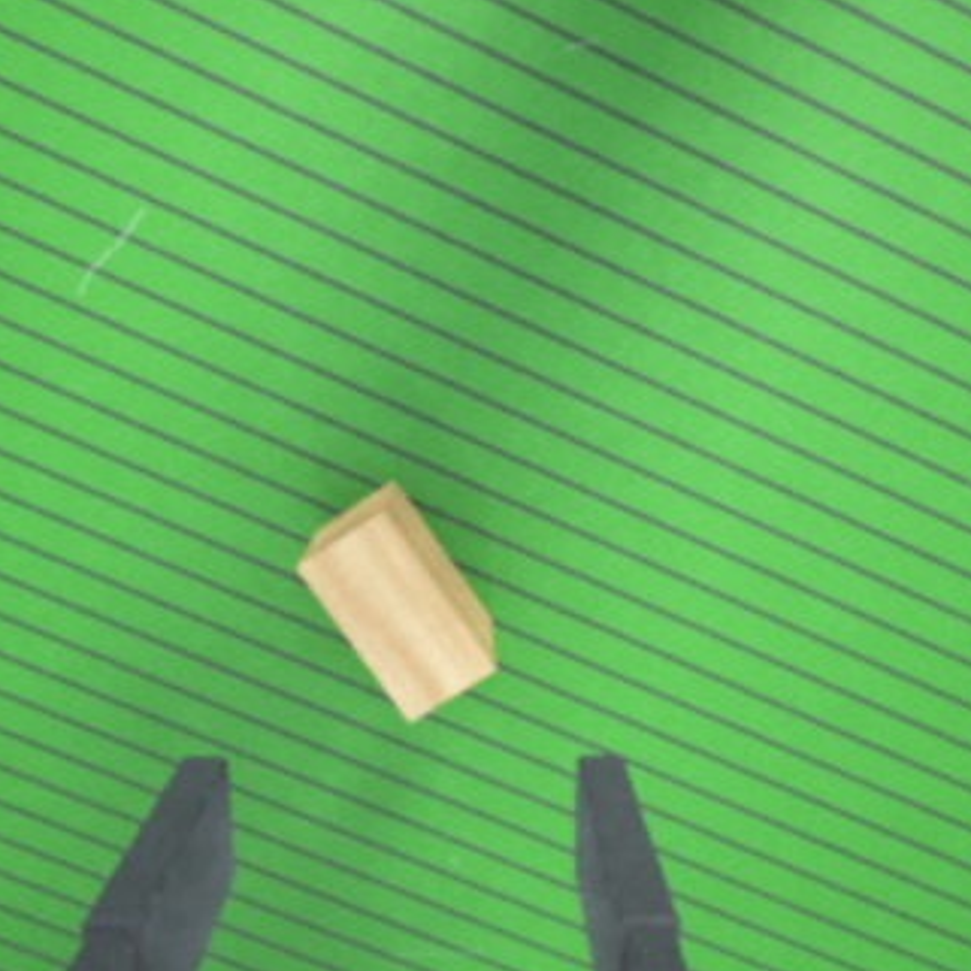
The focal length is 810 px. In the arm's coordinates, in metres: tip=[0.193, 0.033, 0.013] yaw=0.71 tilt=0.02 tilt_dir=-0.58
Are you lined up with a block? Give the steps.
Block: at (400, 600)
Spot straight below the gripper: (427, 581)
Gap right in the picture ≈ -0.007 m
Gap up in the picture ≈ -0.006 m
Picture right, in the arm's axes = (cos(yaw), sin(yaw)) = (cos(0.71), sin(0.71)) = (0.758, 0.652)
Picture up, in the arm's axes = (-sin(yaw), cos(yaw)) = (-0.652, 0.758)
Move = gap right · picture right + gap up · picture up = -0.007 · (0.758, 0.652) + (-0.006) · (-0.652, 0.758) = (-0.001, -0.009) m
New position = tip + move = (0.193, 0.033) + (-0.001, -0.009) = (0.192, 0.024) m
Distance to move = √((-0.001)² + (-0.009)²) = 0.009 m
Lined up (within 0.02 m)? 0.009 < 0.02, so yes
